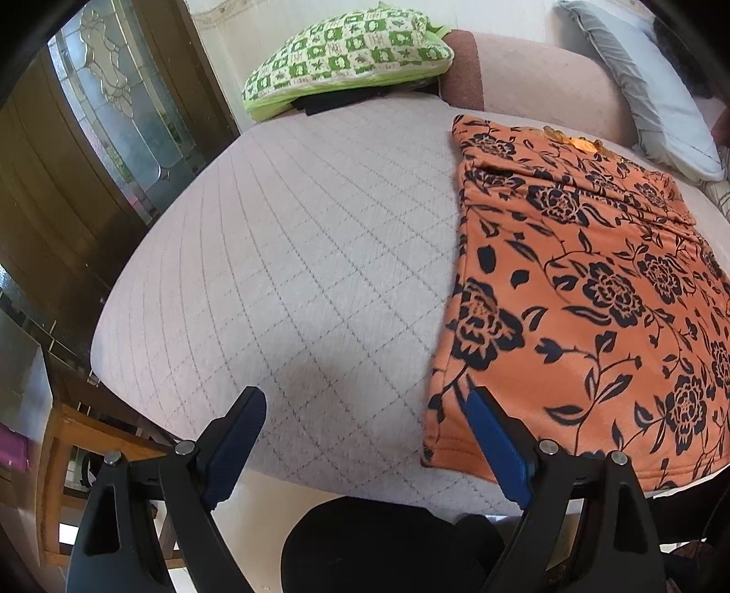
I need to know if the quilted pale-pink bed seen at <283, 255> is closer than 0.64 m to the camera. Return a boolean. True
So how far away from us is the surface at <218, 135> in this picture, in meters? 0.858
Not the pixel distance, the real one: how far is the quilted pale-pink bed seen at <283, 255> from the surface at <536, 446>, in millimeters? 266
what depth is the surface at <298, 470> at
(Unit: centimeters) 15.8
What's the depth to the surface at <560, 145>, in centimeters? 29.4
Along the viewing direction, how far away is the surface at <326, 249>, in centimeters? 26.6
